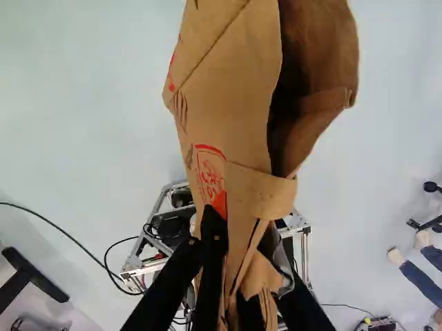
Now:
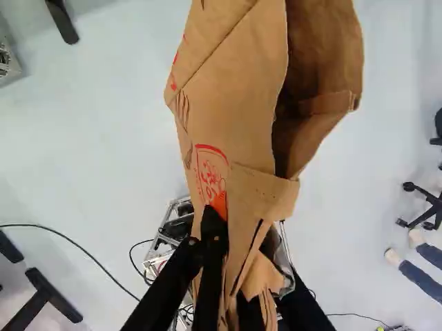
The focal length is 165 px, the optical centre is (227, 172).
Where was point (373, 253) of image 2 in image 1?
[377, 251]
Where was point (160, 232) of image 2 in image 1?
[146, 229]
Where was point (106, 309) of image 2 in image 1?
[93, 291]
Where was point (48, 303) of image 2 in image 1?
[30, 283]
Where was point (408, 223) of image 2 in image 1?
[420, 224]
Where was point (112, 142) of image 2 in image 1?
[90, 108]
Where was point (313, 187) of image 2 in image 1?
[329, 180]
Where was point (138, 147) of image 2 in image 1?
[124, 117]
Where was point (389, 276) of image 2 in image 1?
[386, 274]
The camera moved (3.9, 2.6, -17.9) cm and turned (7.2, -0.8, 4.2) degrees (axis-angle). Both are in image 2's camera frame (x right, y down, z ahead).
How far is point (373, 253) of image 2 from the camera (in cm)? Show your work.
In image 1: (377, 251)
Lens distortion: small
With the camera's turn undone = (377, 251) rotated by (-7.2, 0.8, -4.2) degrees = (398, 267)
Shift in x = 398 - 373 = 25 px
Pixels from centre = 398 - 227 = 171 px
Depth = (focal length * move right - pixels from centre * move ahead) / shift = (165 * 3.9 - 171 * (-17.9)) / 25 = (643.5 - (-3060.9)) / 25 = 3704.4 / 25 = 148.2 cm
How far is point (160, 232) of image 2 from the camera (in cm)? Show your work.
In image 1: (146, 229)
Lens distortion: small
With the camera's turn undone = (146, 229) rotated by (-7.2, 0.8, -4.2) degrees = (150, 259)
Shift in y = 259 - 232 = 27 px
Pixels from centre = 259 - 172 = 87 px
Depth = (focal length * move down - pixels from centre * move ahead) / shift = (165 * 2.6 - 87 * (-17.9)) / 27 = (429 - (-1557.3)) / 27 = 1986.3 / 27 = 73.6 cm
